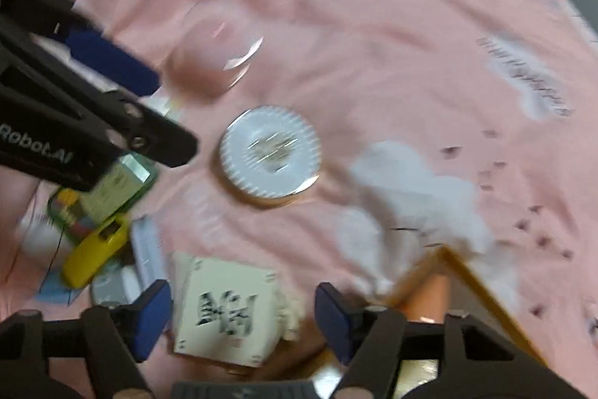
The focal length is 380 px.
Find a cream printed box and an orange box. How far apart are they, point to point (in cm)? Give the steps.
Cream printed box: pixel (222, 308), depth ≈ 23.3 cm
Orange box: pixel (476, 284), depth ≈ 18.4 cm
Gap in the image plane ≈ 14.9 cm
Depth gap = 23.3 - 18.4 = 4.9 cm
Total distance = sqrt(gap in the image plane^2 + depth gap^2) = sqrt(14.9^2 + 4.9^2) = 15.7 cm
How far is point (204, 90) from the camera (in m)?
0.29
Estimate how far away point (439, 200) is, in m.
0.27
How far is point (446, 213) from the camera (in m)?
0.26
